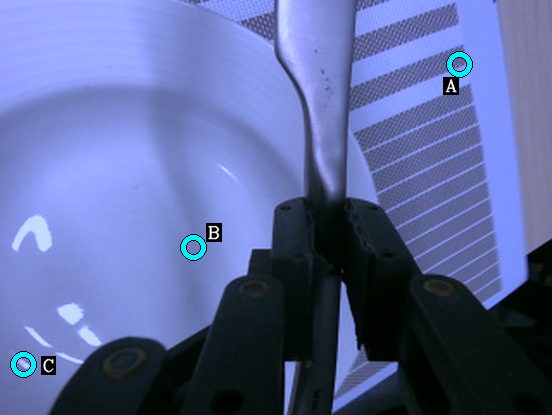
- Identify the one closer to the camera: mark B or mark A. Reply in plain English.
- I'd say mark B.
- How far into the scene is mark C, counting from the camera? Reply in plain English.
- 158 mm from the camera.
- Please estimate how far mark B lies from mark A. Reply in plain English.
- roughly 180 mm
